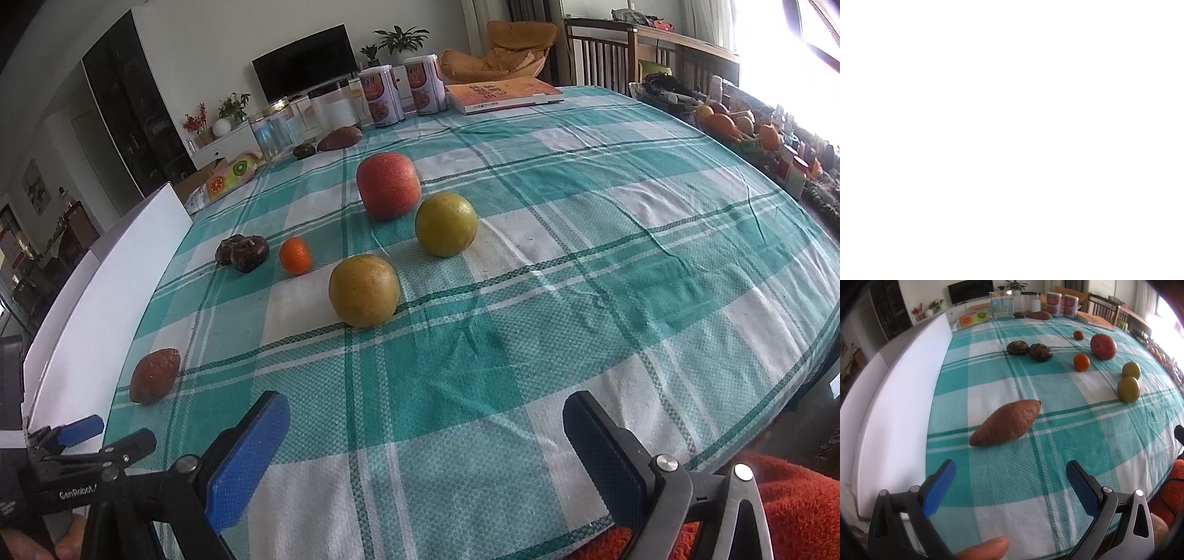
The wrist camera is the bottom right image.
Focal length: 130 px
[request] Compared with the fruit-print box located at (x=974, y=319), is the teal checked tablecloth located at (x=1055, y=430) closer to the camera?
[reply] Yes.
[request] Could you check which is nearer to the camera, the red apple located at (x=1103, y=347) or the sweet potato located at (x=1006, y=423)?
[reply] The sweet potato.
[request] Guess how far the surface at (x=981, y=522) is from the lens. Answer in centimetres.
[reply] 11.1 centimetres.
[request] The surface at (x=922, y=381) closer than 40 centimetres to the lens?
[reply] Yes.
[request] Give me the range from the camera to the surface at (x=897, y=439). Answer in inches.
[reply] 3.9 inches.
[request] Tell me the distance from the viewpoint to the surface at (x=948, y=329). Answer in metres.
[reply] 0.306 metres.
